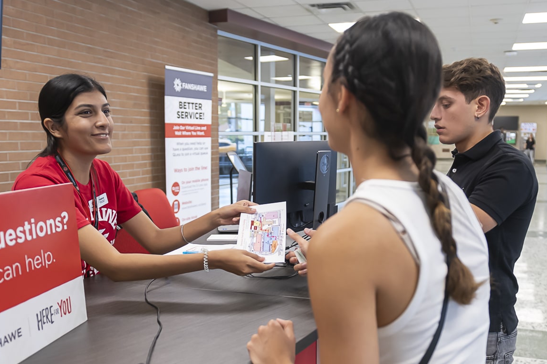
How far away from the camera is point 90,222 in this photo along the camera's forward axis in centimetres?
188

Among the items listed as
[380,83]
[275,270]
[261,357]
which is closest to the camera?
[380,83]

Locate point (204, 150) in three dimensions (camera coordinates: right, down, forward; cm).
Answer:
(-86, -39, 668)

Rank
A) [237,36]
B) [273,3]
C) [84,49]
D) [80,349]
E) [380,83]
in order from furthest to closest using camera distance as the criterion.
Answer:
[237,36] → [273,3] → [84,49] → [80,349] → [380,83]

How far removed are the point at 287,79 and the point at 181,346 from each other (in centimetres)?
863

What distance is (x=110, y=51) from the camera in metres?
5.48

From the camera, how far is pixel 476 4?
6.34 m

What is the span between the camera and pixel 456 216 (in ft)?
2.91

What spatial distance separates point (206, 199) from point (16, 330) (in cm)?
558

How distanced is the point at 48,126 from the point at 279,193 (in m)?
0.92

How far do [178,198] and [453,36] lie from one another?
204 inches

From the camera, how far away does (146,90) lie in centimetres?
608

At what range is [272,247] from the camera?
6.11ft

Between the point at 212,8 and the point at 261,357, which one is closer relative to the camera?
the point at 261,357

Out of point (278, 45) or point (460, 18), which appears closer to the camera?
point (460, 18)

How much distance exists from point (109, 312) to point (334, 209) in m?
1.25

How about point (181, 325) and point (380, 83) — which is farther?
point (181, 325)

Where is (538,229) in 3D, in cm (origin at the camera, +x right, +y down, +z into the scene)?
(395, 71, 759)

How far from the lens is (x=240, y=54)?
8167mm

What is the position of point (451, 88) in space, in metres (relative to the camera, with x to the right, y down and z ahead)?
(0.69, -0.36, 2.02)

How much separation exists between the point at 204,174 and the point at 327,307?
19.8 ft

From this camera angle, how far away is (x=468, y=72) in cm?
199

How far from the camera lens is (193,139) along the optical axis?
6.49m
